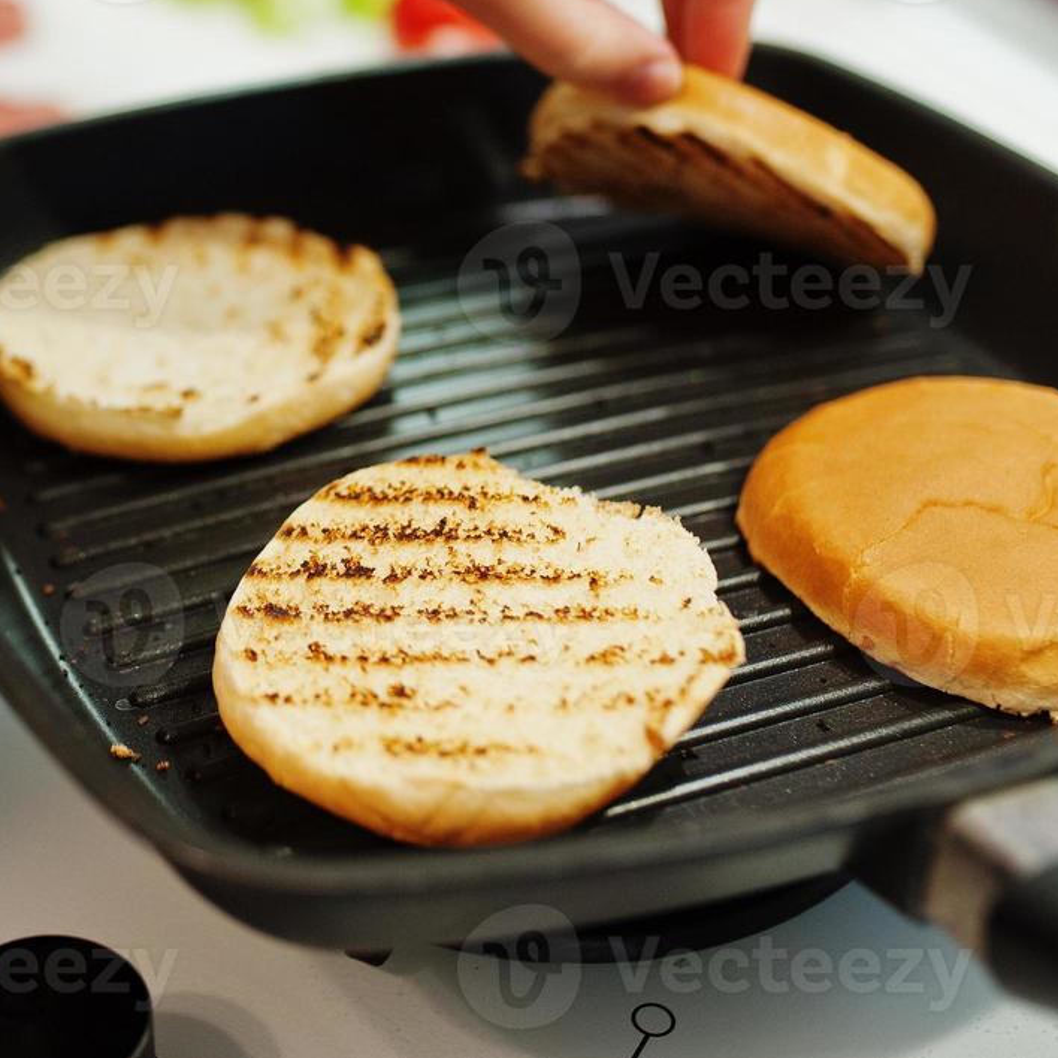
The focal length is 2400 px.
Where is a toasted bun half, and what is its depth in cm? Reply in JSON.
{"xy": [468, 652], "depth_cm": 46.6}
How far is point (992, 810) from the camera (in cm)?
39.0
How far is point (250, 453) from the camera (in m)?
0.56
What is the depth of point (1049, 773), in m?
0.40
